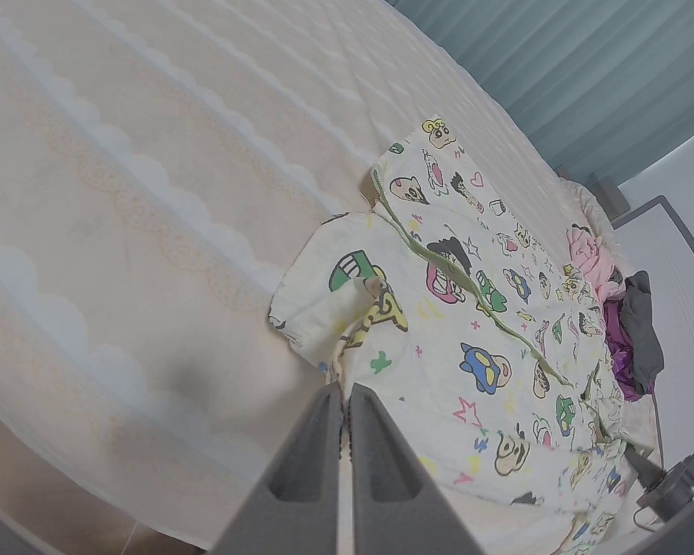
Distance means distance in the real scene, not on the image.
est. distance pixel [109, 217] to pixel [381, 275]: 15.2 cm
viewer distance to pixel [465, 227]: 28.8 cm
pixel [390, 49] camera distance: 46.7 cm
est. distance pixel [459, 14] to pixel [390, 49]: 103.0 cm
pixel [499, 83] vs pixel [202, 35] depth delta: 97.6 cm
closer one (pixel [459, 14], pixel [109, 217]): Pixel [109, 217]
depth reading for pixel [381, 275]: 18.2 cm
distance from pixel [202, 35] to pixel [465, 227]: 32.0 cm
